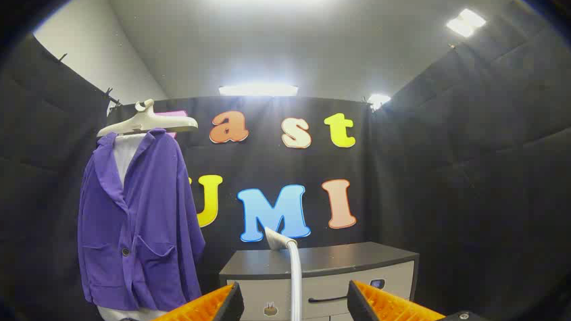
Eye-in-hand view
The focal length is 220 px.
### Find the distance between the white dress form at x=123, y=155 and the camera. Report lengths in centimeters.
Around 53.4 cm.

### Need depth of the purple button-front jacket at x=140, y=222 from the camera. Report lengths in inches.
Close to 17.0 in.

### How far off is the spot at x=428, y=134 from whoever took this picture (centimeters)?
Its depth is about 81.7 cm.

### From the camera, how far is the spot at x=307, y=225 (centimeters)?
103.7 cm from the camera.

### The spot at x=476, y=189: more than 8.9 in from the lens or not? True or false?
true

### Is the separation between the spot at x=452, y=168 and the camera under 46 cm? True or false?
false

